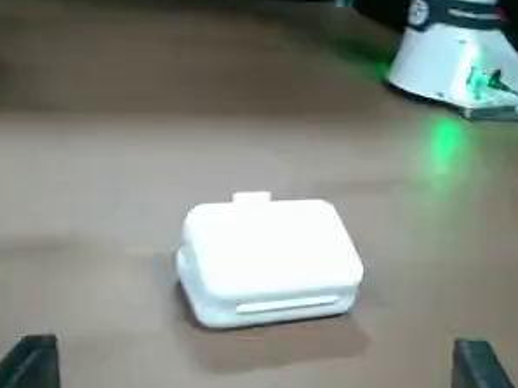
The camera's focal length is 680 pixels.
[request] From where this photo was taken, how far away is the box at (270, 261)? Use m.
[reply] ~0.414 m
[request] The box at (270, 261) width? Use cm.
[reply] ~11.5 cm
